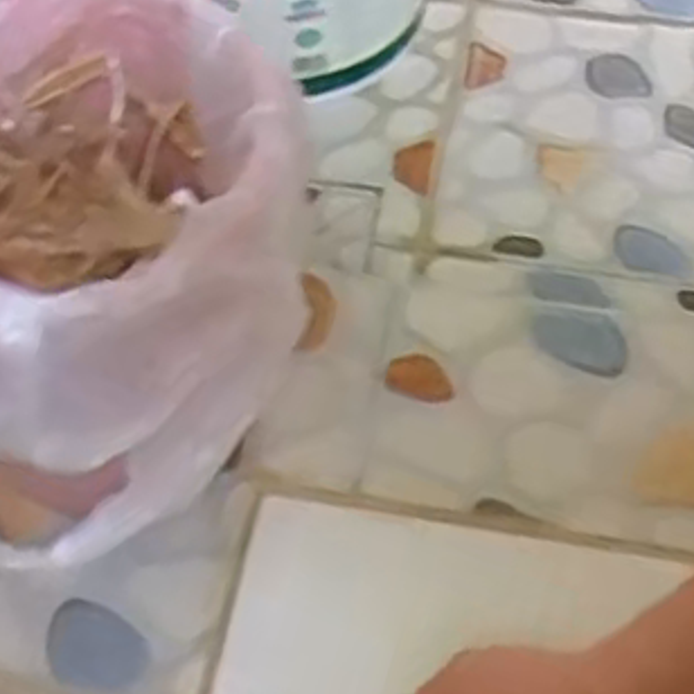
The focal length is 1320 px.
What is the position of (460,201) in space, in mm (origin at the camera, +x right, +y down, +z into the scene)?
(97, -124, 1126)

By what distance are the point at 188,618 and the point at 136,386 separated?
0.742 ft

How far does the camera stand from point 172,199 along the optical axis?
2.442ft

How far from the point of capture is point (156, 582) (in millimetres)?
765

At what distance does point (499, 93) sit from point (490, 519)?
52.3 centimetres

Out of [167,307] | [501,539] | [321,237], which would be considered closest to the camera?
[167,307]

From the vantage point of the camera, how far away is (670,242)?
42.50 inches

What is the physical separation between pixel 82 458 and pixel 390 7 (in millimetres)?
700

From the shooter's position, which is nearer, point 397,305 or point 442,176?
point 397,305

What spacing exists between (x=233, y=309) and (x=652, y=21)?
0.783m

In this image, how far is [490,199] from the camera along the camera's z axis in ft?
3.690

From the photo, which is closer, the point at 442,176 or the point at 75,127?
the point at 75,127

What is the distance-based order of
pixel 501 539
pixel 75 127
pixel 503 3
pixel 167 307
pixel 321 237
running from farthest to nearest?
1. pixel 503 3
2. pixel 321 237
3. pixel 501 539
4. pixel 75 127
5. pixel 167 307

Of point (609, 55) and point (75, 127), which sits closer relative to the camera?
point (75, 127)

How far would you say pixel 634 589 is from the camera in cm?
75.5

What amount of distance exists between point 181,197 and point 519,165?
46.9cm

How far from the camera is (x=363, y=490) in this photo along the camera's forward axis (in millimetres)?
786

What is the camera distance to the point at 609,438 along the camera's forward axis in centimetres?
80.1

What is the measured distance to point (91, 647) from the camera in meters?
0.745

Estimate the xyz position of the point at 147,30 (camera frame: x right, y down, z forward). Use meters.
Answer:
(-0.105, -0.166, 0.680)

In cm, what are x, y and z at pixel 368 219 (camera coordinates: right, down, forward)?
(1.8, -10.8, 112.2)

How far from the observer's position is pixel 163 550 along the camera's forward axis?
2.540 feet

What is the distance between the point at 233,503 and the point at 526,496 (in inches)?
6.70
